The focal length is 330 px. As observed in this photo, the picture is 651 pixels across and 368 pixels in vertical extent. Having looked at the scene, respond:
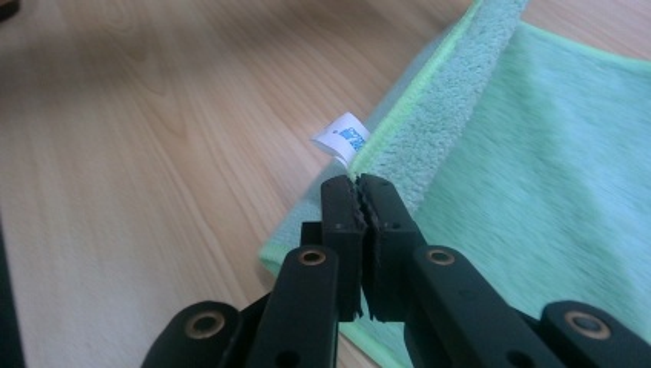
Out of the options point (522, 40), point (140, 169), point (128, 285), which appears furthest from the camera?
point (522, 40)

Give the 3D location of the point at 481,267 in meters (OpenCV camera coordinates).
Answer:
(0.074, 0.040, 0.158)

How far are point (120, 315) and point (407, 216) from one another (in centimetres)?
14.0

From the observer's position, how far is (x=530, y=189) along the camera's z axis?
0.179m

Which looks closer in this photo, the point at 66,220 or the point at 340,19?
the point at 66,220

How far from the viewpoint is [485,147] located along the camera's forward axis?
0.629 feet

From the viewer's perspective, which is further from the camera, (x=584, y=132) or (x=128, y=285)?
(x=584, y=132)

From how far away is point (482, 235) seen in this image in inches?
6.53

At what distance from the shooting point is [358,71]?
22.3 centimetres

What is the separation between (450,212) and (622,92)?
15.2 centimetres

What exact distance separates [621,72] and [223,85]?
26.5 cm

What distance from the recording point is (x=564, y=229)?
0.549 ft

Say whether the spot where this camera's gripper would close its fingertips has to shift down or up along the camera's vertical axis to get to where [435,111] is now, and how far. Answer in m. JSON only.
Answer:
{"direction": "up", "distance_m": 0.043}

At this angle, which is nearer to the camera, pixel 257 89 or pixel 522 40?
pixel 257 89

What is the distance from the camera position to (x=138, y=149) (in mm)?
193

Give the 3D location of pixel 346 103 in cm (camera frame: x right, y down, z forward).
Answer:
(1.3, -5.0, 20.9)

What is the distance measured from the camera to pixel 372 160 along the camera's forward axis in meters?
0.141

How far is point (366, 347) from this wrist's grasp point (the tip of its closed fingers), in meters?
0.059

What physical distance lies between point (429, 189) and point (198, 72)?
0.547 ft

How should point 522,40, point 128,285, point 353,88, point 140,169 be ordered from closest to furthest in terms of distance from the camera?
point 128,285 < point 140,169 < point 353,88 < point 522,40

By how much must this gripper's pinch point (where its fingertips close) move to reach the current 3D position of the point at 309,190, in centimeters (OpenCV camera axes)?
(-1.7, -0.3, 6.2)

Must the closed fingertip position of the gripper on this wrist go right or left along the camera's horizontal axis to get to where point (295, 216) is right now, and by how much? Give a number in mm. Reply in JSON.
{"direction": "left", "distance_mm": 23}

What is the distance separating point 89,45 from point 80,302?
187 mm

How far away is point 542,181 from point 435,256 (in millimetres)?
145

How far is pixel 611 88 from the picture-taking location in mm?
215

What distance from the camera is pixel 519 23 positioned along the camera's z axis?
246 mm

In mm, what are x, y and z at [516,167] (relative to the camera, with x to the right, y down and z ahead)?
(107, -9, 185)
